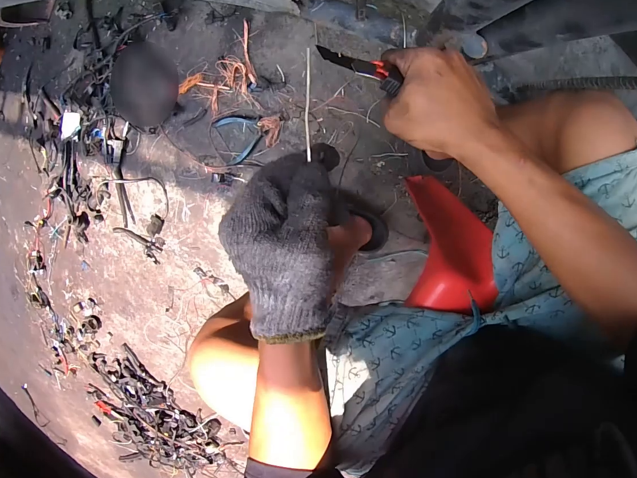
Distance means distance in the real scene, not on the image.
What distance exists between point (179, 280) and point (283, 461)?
26.88 inches

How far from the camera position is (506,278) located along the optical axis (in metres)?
0.337

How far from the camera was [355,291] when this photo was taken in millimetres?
827

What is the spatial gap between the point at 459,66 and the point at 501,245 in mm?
201

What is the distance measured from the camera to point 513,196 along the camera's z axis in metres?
0.224

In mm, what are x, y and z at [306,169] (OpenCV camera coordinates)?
(-10, -48, 240)

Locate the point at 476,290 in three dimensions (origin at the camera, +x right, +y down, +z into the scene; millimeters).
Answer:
(177, 57, 364)

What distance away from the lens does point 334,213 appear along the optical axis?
25.0cm

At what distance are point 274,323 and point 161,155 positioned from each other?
67.7 centimetres

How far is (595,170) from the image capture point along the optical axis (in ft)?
0.750

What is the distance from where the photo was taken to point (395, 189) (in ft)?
2.416

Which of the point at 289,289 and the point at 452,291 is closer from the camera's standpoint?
the point at 289,289

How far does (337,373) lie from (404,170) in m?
0.510

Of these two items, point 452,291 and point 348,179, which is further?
point 348,179

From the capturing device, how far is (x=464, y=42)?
10.17 inches

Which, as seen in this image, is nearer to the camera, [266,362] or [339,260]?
[266,362]

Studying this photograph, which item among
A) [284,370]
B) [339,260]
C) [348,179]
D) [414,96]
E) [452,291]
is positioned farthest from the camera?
[348,179]

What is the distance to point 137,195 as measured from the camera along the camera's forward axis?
0.795m

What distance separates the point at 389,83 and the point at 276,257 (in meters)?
0.151

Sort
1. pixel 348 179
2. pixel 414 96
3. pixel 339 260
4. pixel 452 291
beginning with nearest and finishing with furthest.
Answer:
pixel 414 96 → pixel 452 291 → pixel 339 260 → pixel 348 179

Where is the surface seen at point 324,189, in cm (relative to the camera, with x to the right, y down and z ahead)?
(0.3, -3.3, 23.8)

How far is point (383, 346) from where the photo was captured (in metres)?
0.358

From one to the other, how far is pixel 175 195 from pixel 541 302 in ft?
2.522
